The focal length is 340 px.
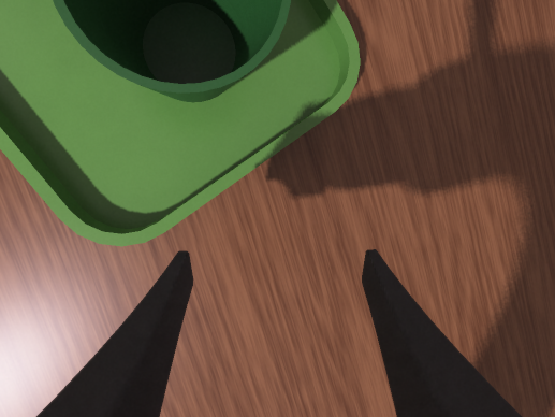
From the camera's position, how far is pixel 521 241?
23.8 centimetres

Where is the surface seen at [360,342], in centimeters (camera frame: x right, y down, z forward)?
(5.3, 8.5, 22.3)

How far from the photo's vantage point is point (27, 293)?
18.4cm

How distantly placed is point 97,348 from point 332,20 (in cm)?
22.0

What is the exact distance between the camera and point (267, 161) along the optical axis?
19.9 centimetres

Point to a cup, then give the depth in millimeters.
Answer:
(172,5), 174 millimeters

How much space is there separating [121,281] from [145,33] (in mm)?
131

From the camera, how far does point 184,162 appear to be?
0.187 metres

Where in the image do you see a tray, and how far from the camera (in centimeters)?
[113,124], 17.9 centimeters

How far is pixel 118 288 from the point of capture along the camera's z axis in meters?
0.192

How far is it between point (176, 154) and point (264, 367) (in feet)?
0.447

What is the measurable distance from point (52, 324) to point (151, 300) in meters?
0.122

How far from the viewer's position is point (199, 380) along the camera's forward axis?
0.206 meters

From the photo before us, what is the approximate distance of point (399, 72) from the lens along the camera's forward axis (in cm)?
20.8

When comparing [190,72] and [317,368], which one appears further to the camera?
[317,368]

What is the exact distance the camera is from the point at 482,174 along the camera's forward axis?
0.226m

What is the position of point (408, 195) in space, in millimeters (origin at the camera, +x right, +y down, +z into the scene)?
(84, -9, 218)
